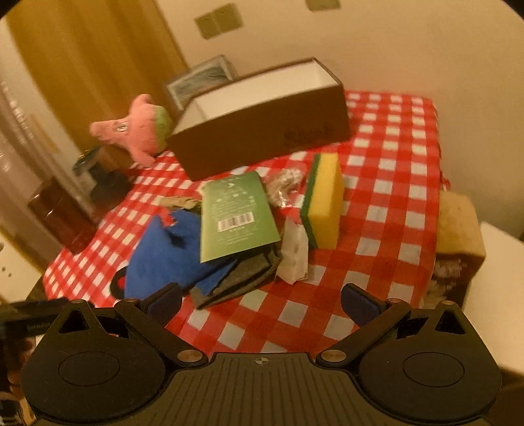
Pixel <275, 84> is 68 millimetres above the table.
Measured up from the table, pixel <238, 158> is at 20 millimetres.
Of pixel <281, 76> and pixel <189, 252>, pixel <189, 252> is lower.
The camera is 260 millimetres above the table.
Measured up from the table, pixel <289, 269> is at 17 millimetres.
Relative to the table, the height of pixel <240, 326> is 0 millimetres.
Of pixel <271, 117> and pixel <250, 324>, pixel <250, 324> is lower.
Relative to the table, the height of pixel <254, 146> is 36 millimetres.
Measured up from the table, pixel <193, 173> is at 20 millimetres.
